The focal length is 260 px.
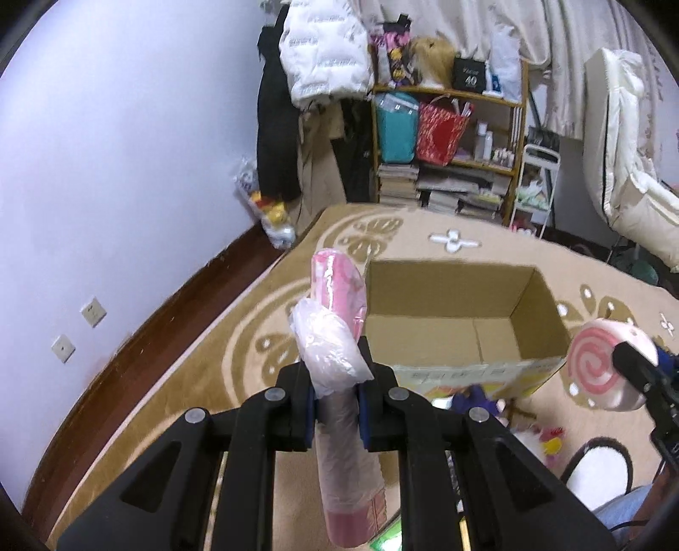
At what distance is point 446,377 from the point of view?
20.7cm

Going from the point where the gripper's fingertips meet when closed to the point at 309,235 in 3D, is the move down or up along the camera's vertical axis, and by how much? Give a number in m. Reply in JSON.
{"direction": "up", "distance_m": 0.132}

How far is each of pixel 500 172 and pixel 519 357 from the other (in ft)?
3.368

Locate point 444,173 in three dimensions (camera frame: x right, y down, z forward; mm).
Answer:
(517, -492, 1105)

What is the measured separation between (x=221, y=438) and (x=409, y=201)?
4.109ft

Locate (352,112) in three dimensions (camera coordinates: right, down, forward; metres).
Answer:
(0.081, -0.808, 1.102)

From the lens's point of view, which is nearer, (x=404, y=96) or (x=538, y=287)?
(x=538, y=287)

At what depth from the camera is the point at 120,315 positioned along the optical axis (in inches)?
29.75

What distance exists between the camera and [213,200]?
105.1 centimetres

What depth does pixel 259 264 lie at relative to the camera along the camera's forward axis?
1301 mm

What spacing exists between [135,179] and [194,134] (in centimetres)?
31.2

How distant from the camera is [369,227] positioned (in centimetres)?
59.7

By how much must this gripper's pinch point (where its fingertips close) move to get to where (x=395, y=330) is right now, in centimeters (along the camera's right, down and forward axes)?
(8.3, 4.0, 22.4)

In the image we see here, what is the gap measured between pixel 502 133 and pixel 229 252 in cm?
150.2

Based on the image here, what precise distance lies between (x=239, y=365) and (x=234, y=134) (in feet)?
3.540

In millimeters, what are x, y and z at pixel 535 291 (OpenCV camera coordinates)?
(267, 20, 276)

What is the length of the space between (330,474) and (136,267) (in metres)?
1.057

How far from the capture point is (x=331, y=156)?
1.084 meters

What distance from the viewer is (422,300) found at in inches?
13.55

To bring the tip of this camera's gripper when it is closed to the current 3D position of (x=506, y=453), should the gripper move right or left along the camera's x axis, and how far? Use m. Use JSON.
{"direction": "right", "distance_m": 0.048}

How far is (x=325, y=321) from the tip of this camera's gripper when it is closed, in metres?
0.042

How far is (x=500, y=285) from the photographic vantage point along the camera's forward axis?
305 mm

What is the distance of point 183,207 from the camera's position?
36.46 inches

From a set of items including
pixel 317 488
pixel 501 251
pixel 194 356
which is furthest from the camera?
pixel 501 251

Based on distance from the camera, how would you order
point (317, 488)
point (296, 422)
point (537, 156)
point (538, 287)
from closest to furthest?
1. point (296, 422)
2. point (317, 488)
3. point (538, 287)
4. point (537, 156)

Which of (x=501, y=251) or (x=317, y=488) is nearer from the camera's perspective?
(x=317, y=488)

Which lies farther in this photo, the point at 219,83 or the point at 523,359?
the point at 219,83
